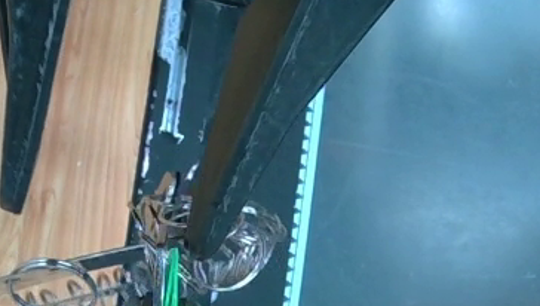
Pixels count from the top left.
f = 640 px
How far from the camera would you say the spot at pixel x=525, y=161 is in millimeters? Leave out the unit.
573
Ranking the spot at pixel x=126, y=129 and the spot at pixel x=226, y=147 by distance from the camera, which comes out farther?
spot at pixel x=126, y=129
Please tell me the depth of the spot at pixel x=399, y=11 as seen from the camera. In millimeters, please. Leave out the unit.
546
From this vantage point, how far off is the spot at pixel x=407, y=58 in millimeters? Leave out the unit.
542
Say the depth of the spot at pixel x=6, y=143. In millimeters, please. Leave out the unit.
130
